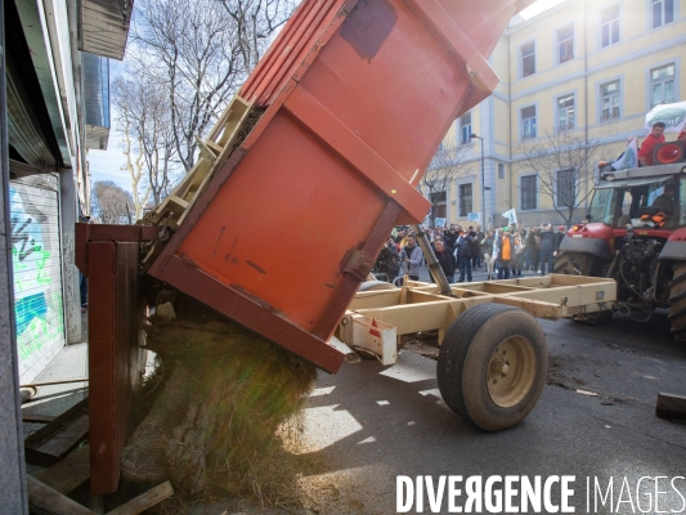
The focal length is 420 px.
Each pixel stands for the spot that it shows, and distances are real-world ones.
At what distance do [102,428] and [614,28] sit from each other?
31413 mm

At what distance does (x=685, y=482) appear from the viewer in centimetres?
287

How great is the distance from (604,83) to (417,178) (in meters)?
27.9

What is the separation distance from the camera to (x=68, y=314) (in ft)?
22.3

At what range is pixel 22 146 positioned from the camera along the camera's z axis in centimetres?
461

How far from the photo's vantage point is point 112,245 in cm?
207

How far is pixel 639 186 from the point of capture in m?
6.79

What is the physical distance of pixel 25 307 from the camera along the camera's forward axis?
5203 mm

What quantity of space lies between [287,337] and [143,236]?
100 cm

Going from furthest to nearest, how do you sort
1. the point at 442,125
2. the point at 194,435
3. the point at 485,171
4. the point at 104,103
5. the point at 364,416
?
the point at 485,171, the point at 104,103, the point at 364,416, the point at 442,125, the point at 194,435

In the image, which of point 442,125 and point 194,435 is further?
point 442,125

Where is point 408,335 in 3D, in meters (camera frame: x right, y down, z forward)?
(0.66, 0.79, 4.21)

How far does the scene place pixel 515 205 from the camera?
94.6ft

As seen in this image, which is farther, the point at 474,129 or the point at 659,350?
the point at 474,129

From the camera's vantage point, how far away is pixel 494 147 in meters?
27.9

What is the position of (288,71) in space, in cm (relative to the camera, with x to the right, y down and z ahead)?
(-35, -120, 269)

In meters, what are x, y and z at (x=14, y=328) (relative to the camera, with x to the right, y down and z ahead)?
(-1.24, 0.27, 1.57)

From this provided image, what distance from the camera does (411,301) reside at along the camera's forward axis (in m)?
5.02

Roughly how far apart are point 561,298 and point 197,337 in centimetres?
399

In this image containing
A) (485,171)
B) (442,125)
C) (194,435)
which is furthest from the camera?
(485,171)

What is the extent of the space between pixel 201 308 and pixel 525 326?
273 cm

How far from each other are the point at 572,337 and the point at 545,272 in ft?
35.0

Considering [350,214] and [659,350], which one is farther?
[659,350]
